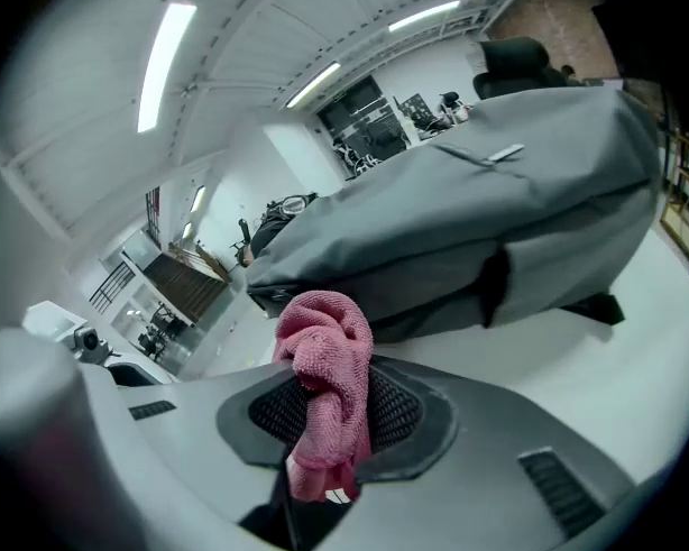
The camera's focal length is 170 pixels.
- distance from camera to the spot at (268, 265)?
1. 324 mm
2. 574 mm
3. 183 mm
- 3
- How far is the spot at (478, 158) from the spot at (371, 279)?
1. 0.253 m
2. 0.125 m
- 2
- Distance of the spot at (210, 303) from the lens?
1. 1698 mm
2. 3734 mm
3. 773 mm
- 2
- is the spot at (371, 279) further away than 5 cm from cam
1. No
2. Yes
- 2
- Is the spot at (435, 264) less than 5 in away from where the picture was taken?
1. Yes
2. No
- 1
